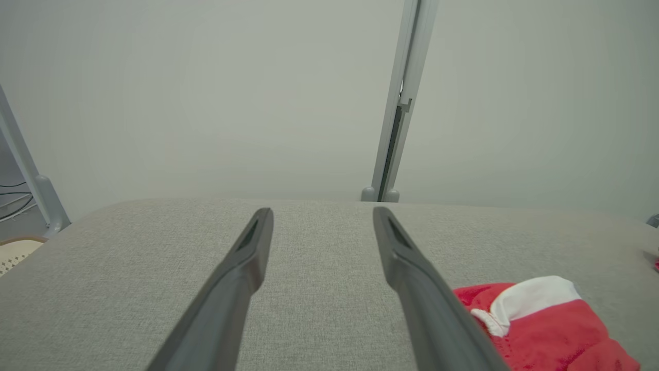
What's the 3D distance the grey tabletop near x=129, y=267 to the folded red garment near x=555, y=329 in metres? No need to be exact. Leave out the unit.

0.41

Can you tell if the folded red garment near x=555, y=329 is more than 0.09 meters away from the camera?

yes

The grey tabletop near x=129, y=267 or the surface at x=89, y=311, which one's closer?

surface at x=89, y=311

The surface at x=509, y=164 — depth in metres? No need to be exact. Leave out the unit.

0.76

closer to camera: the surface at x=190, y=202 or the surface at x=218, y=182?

surface at x=190, y=202

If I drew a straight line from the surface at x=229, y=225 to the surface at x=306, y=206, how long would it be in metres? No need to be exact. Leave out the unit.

0.12

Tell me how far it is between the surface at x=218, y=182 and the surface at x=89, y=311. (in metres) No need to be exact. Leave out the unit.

0.56

